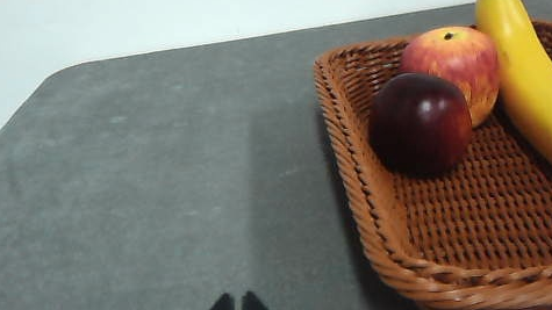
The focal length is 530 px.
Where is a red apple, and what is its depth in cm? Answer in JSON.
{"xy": [451, 64], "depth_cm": 35.6}
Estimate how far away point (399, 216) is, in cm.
31.7
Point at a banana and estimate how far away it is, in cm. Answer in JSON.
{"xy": [533, 64], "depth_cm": 36.2}
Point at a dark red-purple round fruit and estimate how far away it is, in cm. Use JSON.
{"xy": [422, 123], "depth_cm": 32.2}
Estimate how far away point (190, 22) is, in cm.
70.1
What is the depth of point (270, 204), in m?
0.374
